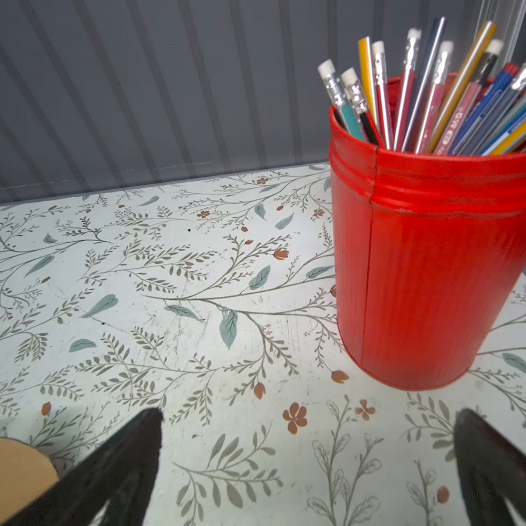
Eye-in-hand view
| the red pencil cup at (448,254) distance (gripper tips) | 8 centimetres |
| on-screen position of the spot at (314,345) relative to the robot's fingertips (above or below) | above |
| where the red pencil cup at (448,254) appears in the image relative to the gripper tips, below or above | above |
